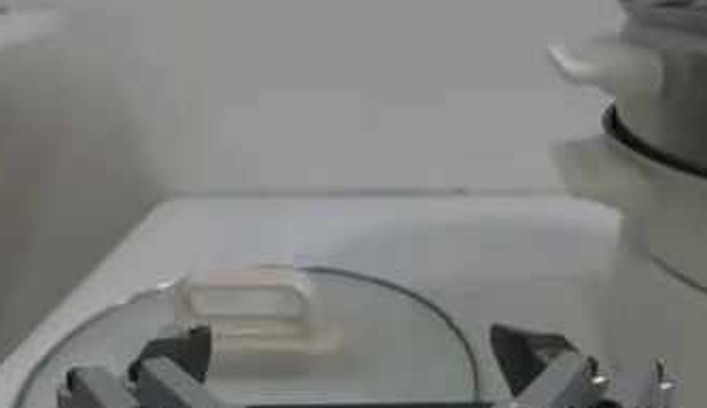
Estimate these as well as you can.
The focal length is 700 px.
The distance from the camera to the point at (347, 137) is 71.7 cm.
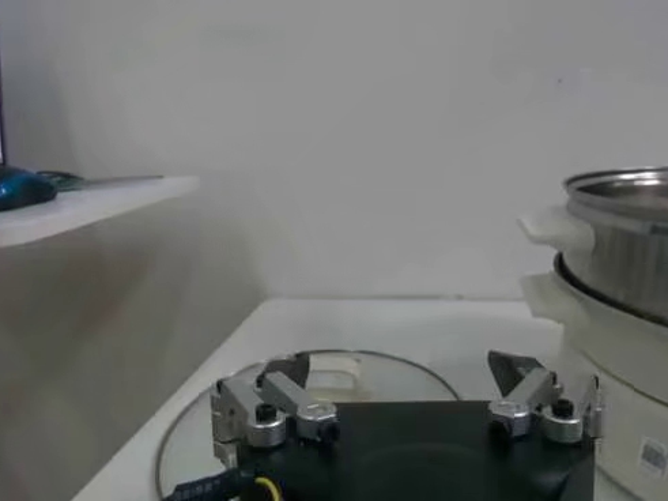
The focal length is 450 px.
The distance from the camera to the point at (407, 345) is 56.4 cm.
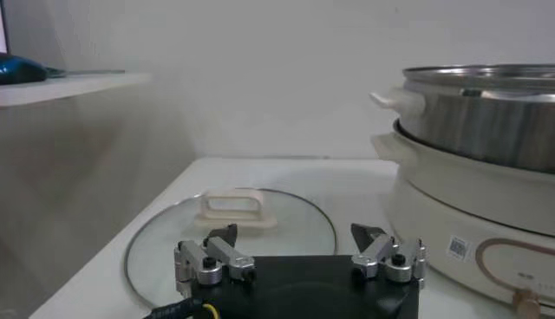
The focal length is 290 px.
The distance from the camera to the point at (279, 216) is 44.5 cm.
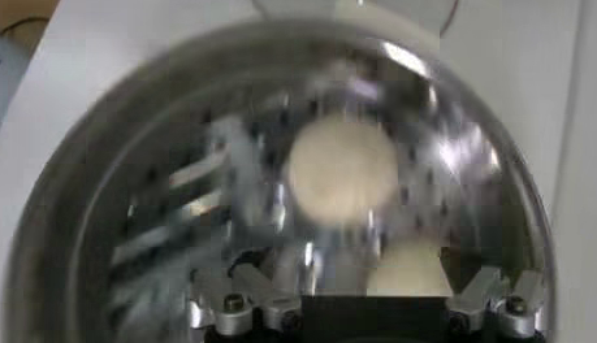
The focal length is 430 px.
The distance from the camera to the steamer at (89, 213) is 25.9 cm.
